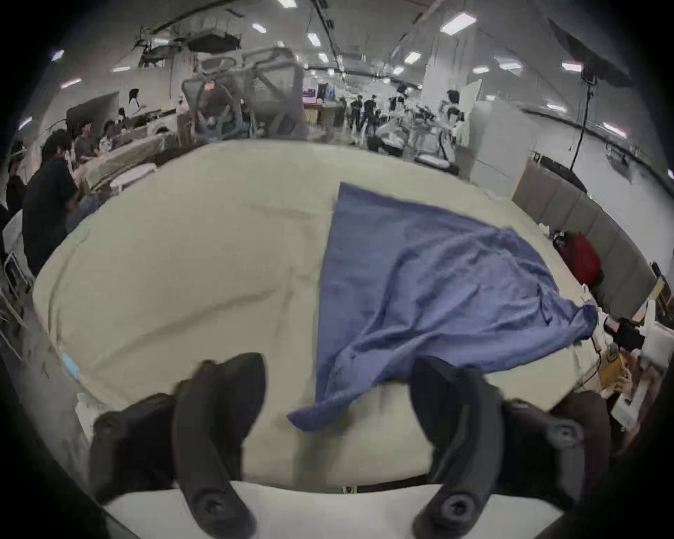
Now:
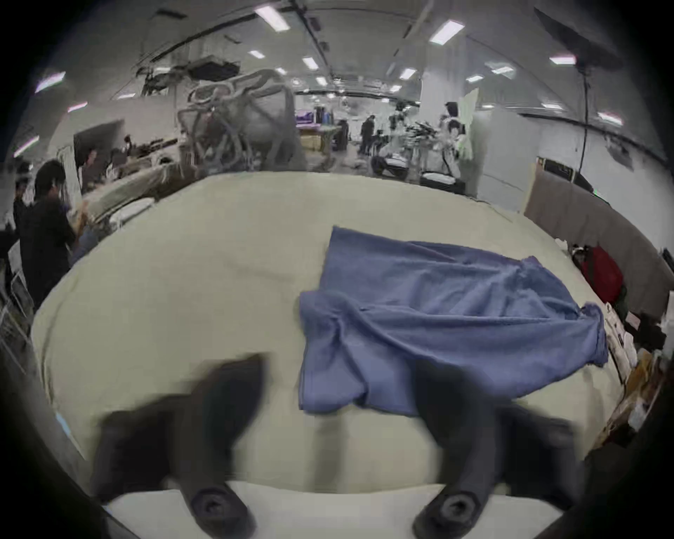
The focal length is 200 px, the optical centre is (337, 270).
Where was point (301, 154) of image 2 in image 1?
[303, 126]
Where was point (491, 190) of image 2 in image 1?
[483, 176]
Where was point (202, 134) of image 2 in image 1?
[204, 104]
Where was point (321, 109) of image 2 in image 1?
[323, 86]
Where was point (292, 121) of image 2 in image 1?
[299, 95]
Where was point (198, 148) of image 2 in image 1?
[200, 117]
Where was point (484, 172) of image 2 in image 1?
[478, 158]
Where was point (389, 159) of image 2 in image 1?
[385, 138]
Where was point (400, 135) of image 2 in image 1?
[398, 117]
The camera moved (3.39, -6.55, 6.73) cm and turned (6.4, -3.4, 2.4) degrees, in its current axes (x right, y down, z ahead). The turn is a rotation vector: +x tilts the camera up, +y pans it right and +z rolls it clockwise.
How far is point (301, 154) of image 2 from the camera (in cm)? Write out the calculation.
In image 1: (303, 126)
Lens distortion: too large to triangulate
Estimated depth ~ 102.6 cm
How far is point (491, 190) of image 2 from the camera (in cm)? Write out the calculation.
In image 1: (483, 176)
Lens distortion: too large to triangulate
Estimated depth ~ 242.6 cm
